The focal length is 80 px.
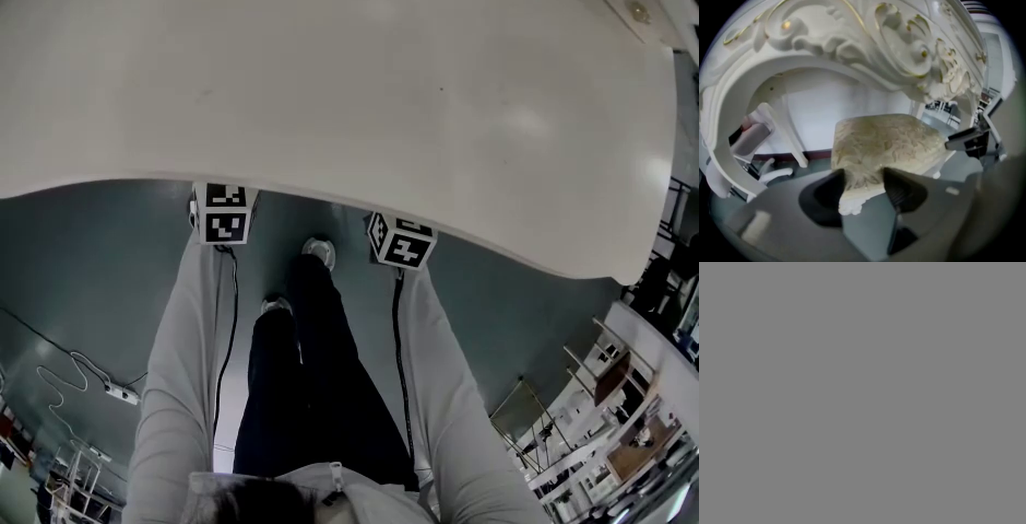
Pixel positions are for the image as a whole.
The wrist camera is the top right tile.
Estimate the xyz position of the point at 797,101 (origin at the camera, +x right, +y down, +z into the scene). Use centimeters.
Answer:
(-37.7, -17.5, 34.2)

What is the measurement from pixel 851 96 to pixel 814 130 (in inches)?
12.95

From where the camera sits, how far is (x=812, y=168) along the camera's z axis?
19.67 inches

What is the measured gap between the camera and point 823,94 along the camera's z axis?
0.371 m

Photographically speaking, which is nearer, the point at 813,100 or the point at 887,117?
the point at 887,117

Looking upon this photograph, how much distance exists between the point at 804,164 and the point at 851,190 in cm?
61.3

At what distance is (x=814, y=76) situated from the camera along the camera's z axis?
30.5 centimetres

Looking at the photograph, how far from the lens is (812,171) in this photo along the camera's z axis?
47.7 centimetres

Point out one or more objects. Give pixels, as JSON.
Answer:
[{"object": "stool", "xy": [882, 143]}]

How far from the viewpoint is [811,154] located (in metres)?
0.537

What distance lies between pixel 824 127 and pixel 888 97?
470mm

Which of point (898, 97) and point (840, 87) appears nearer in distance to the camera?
point (840, 87)

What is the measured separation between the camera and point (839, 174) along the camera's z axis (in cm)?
7.7

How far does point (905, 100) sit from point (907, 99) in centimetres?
2.2

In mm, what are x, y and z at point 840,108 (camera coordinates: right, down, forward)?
(-138, -140, 438)

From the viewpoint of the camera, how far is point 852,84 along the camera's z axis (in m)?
0.383

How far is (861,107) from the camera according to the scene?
46.7 cm

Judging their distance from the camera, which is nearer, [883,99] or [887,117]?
[887,117]
